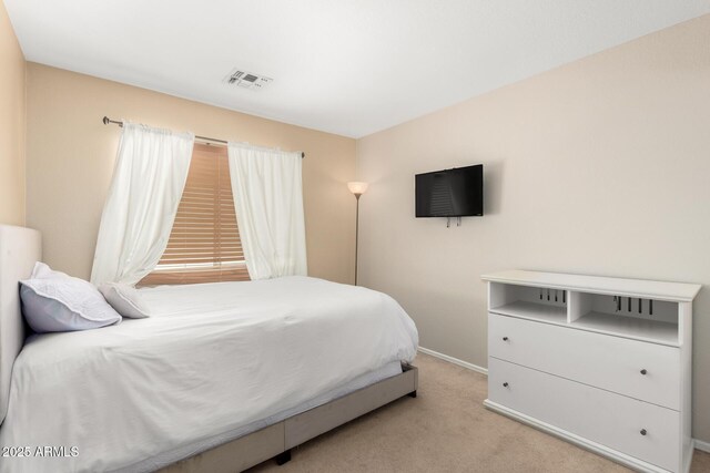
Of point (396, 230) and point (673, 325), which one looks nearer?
point (673, 325)

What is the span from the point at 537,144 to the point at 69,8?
10.6 ft

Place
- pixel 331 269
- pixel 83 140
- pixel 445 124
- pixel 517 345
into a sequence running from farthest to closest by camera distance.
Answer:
pixel 331 269 > pixel 445 124 > pixel 83 140 > pixel 517 345

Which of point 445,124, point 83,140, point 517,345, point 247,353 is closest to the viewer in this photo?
point 247,353

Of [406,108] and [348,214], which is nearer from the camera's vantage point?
[406,108]

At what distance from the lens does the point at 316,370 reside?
2.00 meters

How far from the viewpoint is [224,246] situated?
135 inches

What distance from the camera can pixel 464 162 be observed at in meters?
3.19

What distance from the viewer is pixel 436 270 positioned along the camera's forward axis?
3459 mm

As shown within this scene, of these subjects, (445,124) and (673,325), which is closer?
(673,325)

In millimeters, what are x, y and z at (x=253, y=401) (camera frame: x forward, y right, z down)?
(1750, -526, 857)

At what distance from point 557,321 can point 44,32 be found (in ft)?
12.3

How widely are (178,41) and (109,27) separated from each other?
0.38m

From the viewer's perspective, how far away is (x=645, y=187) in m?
2.17

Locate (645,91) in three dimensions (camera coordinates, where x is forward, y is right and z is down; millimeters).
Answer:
(2178, 1872, -938)

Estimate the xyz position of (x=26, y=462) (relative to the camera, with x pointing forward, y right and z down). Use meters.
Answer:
(1.18, -1.15, 0.79)

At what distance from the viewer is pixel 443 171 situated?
10.6 feet

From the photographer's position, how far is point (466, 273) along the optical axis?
3189 millimetres

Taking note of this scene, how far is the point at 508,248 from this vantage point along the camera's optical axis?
2879 mm

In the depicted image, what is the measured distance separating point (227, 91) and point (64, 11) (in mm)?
1193

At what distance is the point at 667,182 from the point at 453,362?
87.0 inches

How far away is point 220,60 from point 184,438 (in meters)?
2.42

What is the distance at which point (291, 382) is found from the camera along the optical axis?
1.89 m
